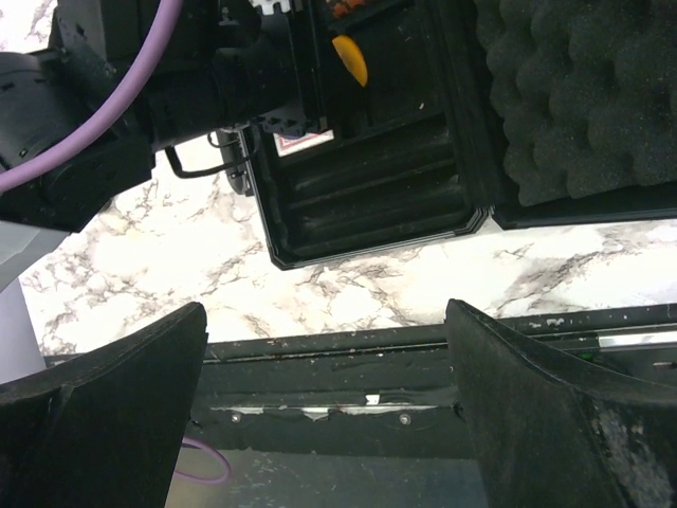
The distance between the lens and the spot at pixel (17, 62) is 20.7 centimetres.
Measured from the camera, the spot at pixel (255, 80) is 27.4 centimetres away.
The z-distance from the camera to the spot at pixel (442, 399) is 43.0 centimetres.
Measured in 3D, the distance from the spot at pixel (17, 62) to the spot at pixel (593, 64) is 30.5 centimetres.
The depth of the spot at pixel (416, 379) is 44.1 centimetres.
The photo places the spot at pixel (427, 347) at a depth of 43.0 centimetres.
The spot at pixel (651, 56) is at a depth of 20.0 centimetres.
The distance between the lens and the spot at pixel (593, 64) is 22.8 centimetres.
